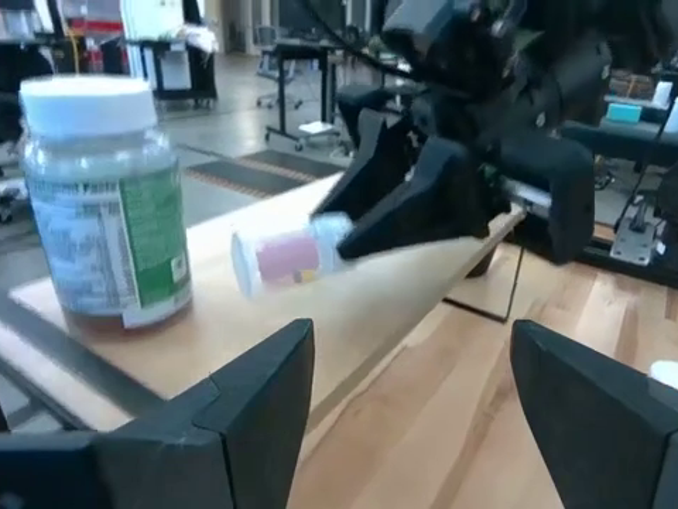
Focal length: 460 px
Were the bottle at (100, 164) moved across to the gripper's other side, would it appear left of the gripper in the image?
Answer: no
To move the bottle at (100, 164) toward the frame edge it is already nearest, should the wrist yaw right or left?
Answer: right
